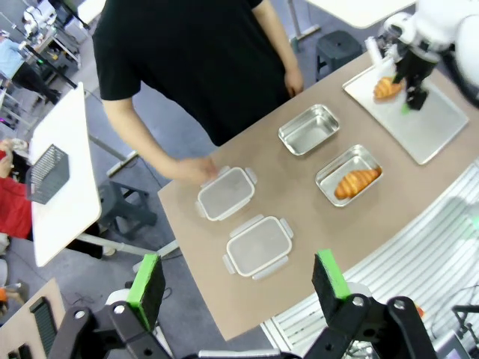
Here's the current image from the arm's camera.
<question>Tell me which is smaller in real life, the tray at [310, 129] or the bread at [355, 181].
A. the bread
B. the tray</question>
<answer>A</answer>
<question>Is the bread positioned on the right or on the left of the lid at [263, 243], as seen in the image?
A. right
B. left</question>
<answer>A</answer>
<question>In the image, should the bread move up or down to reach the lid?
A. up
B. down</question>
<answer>B</answer>
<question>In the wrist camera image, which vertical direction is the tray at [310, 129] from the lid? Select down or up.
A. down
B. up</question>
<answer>B</answer>
